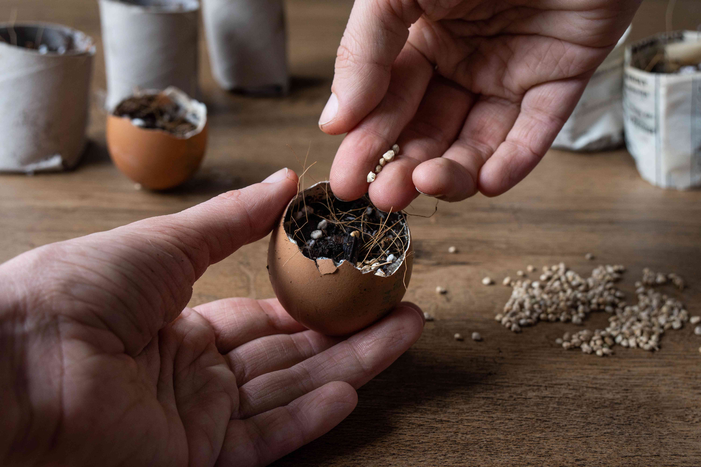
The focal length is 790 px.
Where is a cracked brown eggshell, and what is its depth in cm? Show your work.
Location: (331, 282)
Edges: (268, 254), (391, 309)
Span in pixels = √((391 - 268)² + (309 - 254)²) = 135 px
Physical span ≈ 4.2 cm
Depth = focal length × physical span / span in pixels = 790 × 4.2 / 135 = 24.6 cm
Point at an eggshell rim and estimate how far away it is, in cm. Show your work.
Location: (342, 261)
Edges: (280, 218), (404, 262)
Span in pixels = √((404 - 280)² + (262 - 218)²) = 132 px
Physical span ≈ 4.1 cm
Depth = focal length × physical span / span in pixels = 790 × 4.1 / 132 = 24.5 cm
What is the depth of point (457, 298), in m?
0.304
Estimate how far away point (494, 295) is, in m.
0.306
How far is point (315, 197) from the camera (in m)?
0.266
